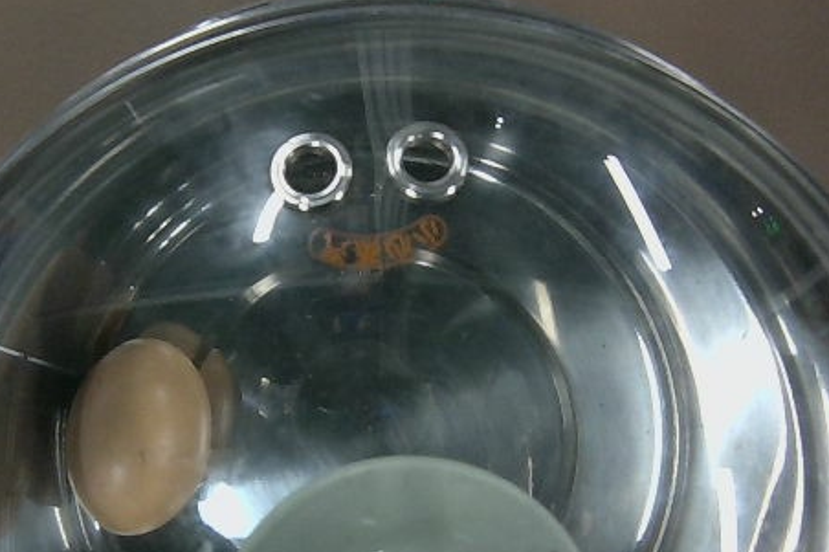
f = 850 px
Input: If someone blew on the lid from the side facing away from the middle of the photo, which way would it drift in the image, left or right?
Output: Left.
Input: Facing the same way as the lens, would the lid be off to your left or right?
Output: Right.
Input: Suppose the gripper picks items starting from the bottom of the frame and working up. Which of the egg at 138,435 or the lid does it pick first?
Output: The egg.
